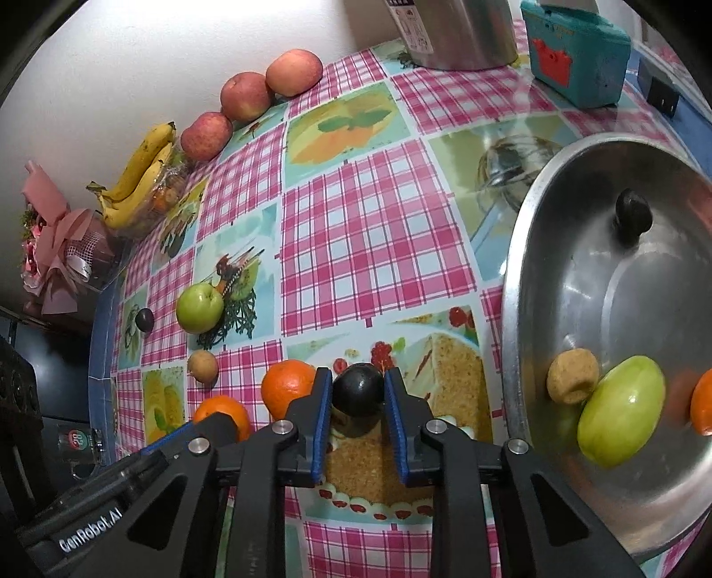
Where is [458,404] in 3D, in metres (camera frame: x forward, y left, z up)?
(0.119, -0.050, -0.048)

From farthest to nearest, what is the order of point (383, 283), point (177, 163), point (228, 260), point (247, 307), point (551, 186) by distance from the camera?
point (177, 163)
point (228, 260)
point (247, 307)
point (383, 283)
point (551, 186)

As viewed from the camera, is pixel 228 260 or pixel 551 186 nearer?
pixel 551 186

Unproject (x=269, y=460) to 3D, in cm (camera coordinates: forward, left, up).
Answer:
(6.0, 2.2, -4.0)

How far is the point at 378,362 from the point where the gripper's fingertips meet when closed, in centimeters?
1.8

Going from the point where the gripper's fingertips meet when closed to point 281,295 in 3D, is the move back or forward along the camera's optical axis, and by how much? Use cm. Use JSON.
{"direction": "forward", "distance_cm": 5.4}

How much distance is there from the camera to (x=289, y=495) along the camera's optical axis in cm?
14.1

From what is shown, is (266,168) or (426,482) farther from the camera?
(266,168)

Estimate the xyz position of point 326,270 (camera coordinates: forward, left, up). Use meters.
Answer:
(0.172, 0.018, 0.023)

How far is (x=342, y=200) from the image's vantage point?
181mm

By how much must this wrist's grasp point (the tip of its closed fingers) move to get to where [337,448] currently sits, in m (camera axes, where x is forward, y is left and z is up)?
(0.009, 0.011, -0.044)

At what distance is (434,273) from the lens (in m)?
0.141

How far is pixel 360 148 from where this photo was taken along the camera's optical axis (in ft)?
0.619

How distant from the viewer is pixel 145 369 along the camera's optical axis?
0.253 metres

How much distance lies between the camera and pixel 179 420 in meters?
0.205

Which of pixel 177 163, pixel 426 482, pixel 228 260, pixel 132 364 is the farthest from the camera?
pixel 177 163

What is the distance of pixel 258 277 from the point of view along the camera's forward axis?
0.197 meters

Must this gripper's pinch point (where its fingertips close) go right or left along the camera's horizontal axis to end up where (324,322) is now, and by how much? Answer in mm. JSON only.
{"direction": "left", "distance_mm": 19}

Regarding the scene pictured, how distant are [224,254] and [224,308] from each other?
0.056 meters

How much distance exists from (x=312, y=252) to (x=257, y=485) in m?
0.150

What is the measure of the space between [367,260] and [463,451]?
0.395 feet

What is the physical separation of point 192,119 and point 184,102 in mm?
39

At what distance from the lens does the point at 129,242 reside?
0.431m

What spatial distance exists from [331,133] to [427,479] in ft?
0.828

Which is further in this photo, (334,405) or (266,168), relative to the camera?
(266,168)

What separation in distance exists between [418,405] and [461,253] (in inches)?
3.46

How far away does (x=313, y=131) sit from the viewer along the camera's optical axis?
0.724ft
